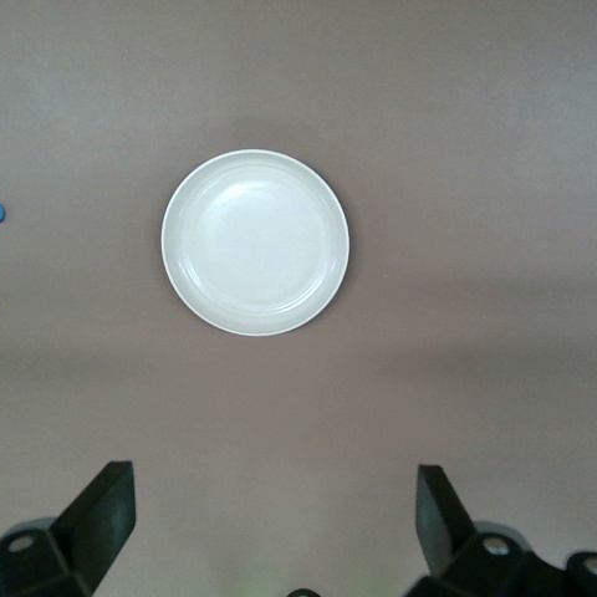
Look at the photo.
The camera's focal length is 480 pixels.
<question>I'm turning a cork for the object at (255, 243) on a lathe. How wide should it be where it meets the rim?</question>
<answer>184 mm.</answer>
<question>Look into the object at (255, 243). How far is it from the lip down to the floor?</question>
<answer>18 mm.</answer>
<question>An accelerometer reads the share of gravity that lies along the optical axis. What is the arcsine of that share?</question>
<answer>76°.</answer>
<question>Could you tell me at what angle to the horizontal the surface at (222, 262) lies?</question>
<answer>2°.</answer>
